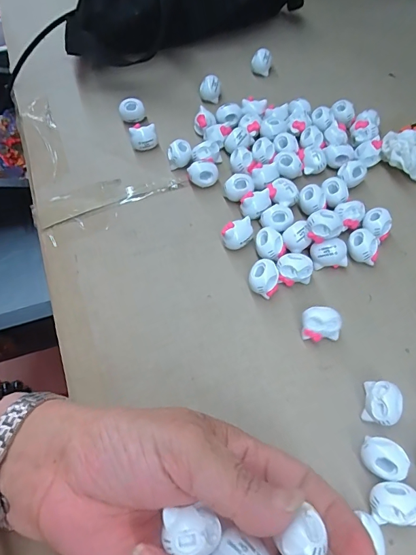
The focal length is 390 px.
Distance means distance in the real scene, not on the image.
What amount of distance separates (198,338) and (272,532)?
0.453ft

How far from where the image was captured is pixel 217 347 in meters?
0.276

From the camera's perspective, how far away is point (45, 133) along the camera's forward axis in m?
0.398

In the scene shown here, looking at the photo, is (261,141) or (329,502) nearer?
(329,502)

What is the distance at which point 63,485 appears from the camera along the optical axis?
0.172 metres

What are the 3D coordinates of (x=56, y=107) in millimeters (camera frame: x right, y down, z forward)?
(-160, -180, 412)

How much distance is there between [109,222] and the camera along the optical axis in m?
0.334

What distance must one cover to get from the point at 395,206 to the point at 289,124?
12.2 centimetres

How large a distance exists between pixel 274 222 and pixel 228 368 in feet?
0.387

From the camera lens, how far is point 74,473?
0.170m

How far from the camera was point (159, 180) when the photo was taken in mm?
349

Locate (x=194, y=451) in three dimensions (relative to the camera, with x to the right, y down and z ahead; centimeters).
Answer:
(-0.6, 7.4, 16.7)

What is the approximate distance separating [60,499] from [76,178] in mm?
273

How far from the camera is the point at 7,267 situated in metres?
0.605

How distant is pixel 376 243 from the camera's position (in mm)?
293

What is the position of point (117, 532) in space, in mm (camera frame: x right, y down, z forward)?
(-40, 112, 171)

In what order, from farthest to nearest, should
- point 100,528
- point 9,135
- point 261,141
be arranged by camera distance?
point 9,135 > point 261,141 > point 100,528

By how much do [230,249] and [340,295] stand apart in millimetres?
91

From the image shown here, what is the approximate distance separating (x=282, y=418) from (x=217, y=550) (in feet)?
0.320

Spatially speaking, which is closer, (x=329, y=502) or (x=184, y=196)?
(x=329, y=502)

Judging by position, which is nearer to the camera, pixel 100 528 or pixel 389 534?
pixel 100 528

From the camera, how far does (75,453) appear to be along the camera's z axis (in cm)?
17.3

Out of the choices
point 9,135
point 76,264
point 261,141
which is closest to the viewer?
point 76,264
